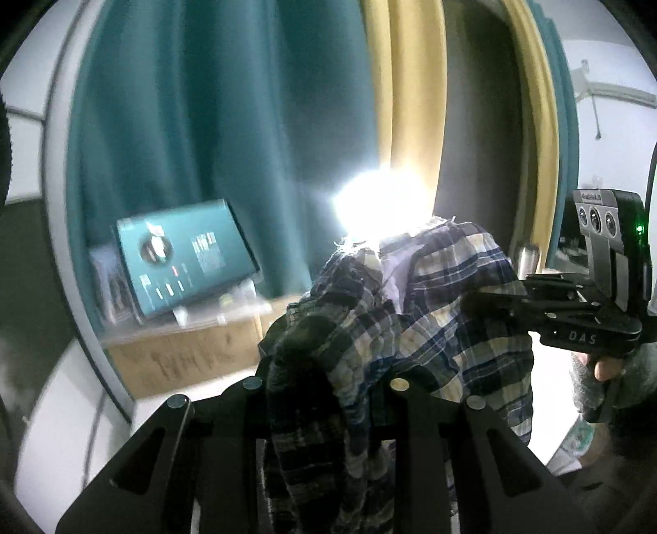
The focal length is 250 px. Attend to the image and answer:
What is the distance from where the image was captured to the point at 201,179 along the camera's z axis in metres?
0.38

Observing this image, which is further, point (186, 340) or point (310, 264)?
point (310, 264)

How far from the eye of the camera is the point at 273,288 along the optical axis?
0.53m

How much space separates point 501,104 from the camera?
664mm

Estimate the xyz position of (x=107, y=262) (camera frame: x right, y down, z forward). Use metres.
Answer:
(-0.338, -0.016, 0.285)

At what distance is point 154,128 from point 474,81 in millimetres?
1016

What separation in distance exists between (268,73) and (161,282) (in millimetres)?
384

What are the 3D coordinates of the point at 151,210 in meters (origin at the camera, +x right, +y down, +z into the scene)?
(-0.299, -0.106, 0.352)

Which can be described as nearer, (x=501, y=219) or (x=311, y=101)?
(x=311, y=101)

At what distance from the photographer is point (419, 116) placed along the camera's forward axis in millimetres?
477

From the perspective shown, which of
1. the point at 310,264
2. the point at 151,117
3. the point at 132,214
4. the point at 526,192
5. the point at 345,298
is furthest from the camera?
the point at 526,192

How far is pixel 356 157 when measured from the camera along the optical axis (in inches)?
16.29

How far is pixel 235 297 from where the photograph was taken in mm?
383

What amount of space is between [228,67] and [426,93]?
0.44m

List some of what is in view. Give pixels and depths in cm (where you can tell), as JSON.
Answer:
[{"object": "teal box", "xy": [184, 255], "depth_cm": 34.2}, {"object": "plaid pants", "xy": [415, 311]}, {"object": "cardboard carton", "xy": [184, 357], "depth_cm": 32.5}]

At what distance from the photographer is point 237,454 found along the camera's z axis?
0.05 metres

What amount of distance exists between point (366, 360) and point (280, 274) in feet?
1.47

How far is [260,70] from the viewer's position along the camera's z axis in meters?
0.31
